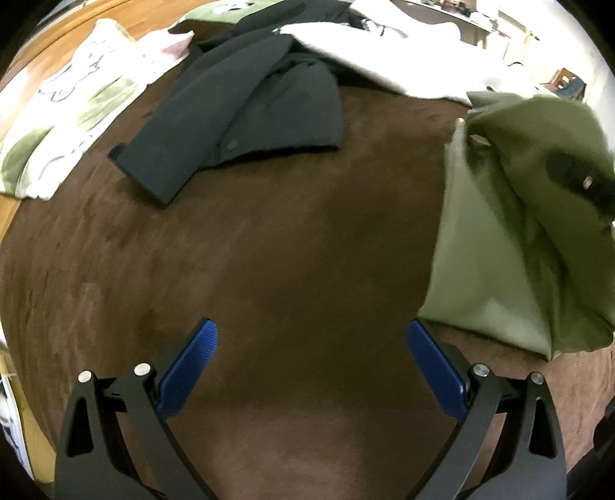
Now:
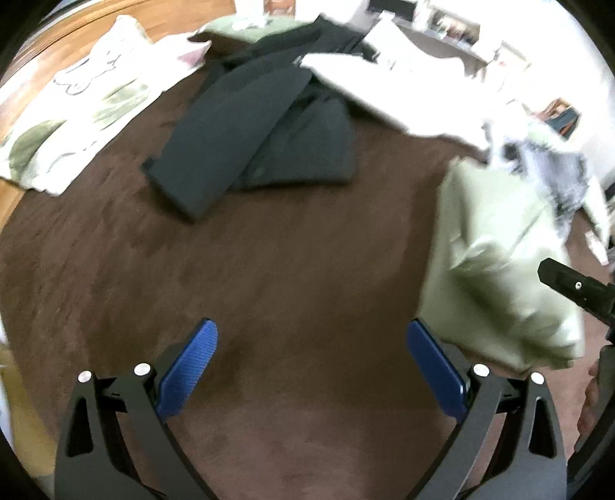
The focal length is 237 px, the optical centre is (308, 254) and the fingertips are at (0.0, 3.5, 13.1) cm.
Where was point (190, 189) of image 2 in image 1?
[157, 173]
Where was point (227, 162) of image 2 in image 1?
[197, 139]
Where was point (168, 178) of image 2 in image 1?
[136, 165]
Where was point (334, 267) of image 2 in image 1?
[320, 247]
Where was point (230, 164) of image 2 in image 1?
[200, 140]
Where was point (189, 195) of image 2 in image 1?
[156, 179]
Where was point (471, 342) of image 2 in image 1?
[487, 328]
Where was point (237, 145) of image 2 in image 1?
[207, 119]
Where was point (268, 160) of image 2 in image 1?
[244, 131]
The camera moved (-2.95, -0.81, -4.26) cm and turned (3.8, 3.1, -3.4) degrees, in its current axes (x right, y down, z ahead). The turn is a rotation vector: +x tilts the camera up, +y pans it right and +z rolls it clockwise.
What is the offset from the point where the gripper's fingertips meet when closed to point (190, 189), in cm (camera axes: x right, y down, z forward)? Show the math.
Same point in image 1: (157, 173)
Lens distortion: too large to triangulate
Depth: about 24.5 cm
Right of the camera: about -13.9 cm
Down from the camera: about -7.6 cm
Offset = (right, down, depth) - fingertips = (-13.9, -7.6, 24.5) - (0.0, 3.5, 13.1) = (-13.9, -11.1, 11.4) cm
If I closed now, would that point be between the fingertips? no
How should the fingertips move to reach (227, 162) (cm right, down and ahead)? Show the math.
Same point in image 1: (197, 139)
Lens distortion: too large to triangulate
Depth: about 27.0 cm
Right of the camera: about -10.2 cm
Down from the camera: about -11.5 cm
Offset = (right, down, depth) - fingertips = (-10.2, -11.5, 27.0) - (0.0, 3.5, 13.1) = (-10.2, -15.0, 13.9) cm
If I closed now, would that point be between the fingertips? no
